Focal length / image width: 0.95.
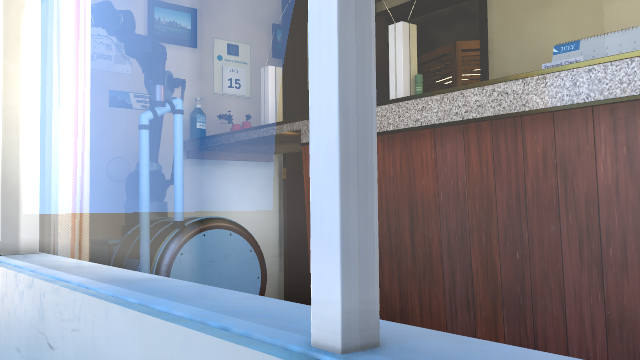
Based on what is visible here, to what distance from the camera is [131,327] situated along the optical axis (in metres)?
0.667

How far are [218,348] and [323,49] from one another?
264mm

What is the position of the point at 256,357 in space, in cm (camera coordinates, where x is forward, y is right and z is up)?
(47.2, -4.9, -13.7)

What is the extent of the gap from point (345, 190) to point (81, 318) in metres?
0.513

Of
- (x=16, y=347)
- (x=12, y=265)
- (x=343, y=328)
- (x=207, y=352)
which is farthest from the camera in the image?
(x=12, y=265)

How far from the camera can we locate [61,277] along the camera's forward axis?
0.952m

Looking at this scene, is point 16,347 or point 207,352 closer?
point 207,352

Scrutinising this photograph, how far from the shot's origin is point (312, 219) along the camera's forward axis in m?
0.468

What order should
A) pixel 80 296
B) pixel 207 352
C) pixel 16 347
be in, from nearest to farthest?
1. pixel 207 352
2. pixel 80 296
3. pixel 16 347

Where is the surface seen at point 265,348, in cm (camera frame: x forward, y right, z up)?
(47.9, -4.3, -13.2)

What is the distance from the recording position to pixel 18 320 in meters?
1.065

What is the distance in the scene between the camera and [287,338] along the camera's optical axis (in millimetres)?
496

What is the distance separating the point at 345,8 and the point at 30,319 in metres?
0.818

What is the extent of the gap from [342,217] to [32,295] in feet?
2.460

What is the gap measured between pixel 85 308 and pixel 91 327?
0.031 metres

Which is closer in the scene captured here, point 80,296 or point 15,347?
point 80,296

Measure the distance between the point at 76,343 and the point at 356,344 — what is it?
0.516m

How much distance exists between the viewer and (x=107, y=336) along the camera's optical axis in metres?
0.724

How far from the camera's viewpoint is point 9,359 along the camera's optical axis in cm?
111.2

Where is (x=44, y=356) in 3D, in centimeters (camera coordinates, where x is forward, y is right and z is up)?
(93.3, -42.1, -27.0)

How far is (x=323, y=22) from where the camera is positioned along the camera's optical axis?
0.462 metres

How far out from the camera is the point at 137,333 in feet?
2.145
